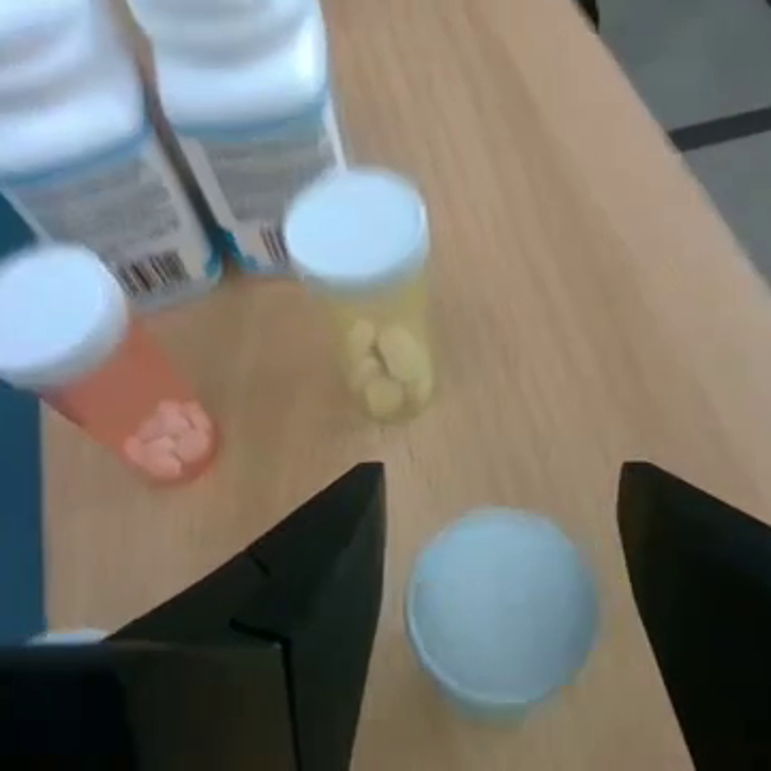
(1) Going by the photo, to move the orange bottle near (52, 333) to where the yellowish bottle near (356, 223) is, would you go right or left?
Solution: Right
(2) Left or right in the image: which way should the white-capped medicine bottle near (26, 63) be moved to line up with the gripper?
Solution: Right
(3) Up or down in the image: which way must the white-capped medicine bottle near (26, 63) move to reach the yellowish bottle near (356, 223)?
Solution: Down
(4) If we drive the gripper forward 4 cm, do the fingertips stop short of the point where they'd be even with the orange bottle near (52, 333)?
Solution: No
